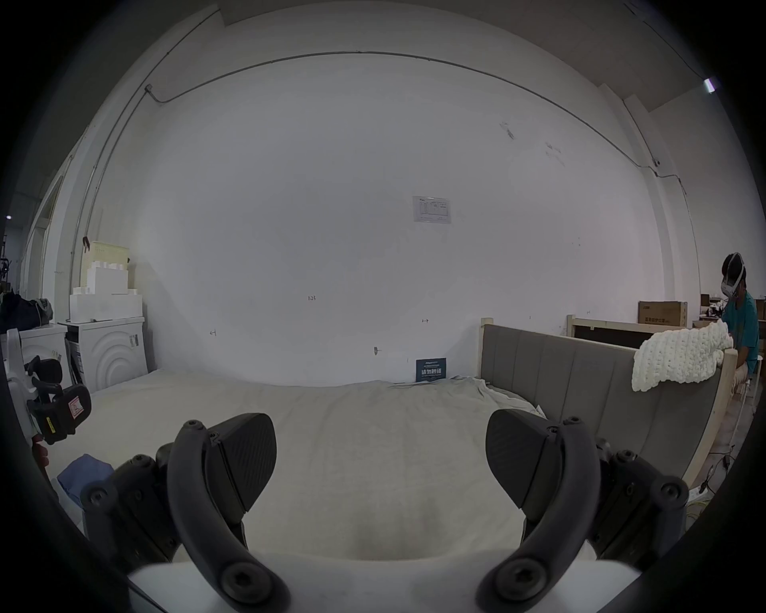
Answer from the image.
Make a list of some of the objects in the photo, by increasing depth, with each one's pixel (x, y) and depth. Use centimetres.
- white paper notice: [428, 209]; 122.2 cm
- dark blue sign: [432, 369]; 123.8 cm

